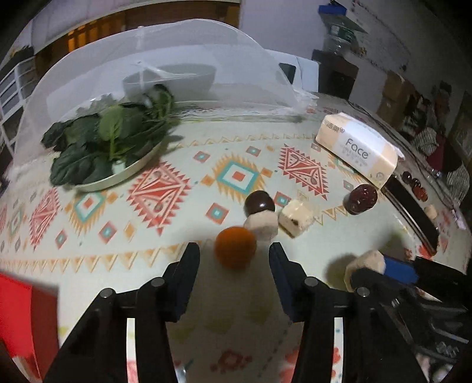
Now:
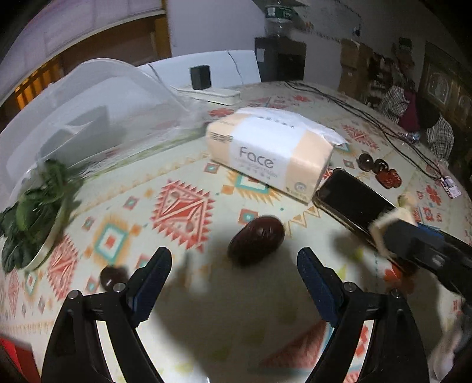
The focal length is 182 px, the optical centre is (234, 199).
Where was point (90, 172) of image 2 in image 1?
[190, 115]
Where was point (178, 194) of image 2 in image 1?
[297, 157]
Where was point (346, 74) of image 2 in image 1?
[385, 104]
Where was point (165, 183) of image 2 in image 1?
[282, 145]
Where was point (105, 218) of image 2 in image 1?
[226, 156]
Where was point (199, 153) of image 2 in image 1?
[302, 134]
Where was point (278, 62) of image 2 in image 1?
[331, 78]
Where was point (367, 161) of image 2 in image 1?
[408, 176]
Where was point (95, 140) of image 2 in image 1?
[208, 89]
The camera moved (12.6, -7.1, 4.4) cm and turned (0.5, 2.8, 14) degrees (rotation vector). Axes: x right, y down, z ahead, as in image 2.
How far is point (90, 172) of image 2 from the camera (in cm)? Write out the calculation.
Same point in image 1: (190, 115)
Lens distortion: too large to triangulate
Depth ≈ 23.1 cm
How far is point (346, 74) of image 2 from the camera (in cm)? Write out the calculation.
Same point in image 1: (385, 104)
Lens distortion: too large to triangulate
Depth ≈ 157.9 cm
